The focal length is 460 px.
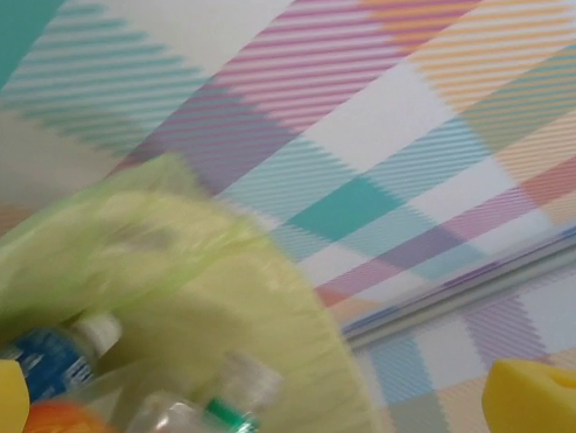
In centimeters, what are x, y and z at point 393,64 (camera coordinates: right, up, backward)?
(6.7, 9.6, -29.5)

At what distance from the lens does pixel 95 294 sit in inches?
12.04

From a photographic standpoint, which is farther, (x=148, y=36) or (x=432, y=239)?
(x=432, y=239)

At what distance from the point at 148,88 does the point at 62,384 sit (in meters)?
0.184

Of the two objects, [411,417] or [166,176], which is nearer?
[166,176]

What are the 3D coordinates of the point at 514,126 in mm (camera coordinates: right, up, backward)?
(187, 74, -391)

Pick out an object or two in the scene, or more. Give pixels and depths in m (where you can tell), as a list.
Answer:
- liner (276, 321): 0.327 m
- green neck ring (219, 417)
- blue-labelled bottle (60, 356): 0.269 m
- orange label (60, 430)

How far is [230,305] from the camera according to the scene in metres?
0.330

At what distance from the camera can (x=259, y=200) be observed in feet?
1.288

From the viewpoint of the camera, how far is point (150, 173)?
0.758 ft

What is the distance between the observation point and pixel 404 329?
0.784m

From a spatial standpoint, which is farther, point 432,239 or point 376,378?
point 376,378

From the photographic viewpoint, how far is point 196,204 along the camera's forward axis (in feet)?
0.866

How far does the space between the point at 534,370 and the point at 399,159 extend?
1.044 feet

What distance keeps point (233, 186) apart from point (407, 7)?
0.587 feet

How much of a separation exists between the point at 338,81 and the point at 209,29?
94 mm

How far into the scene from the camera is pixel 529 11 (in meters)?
0.285

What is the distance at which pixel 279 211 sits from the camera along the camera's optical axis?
41.8 centimetres
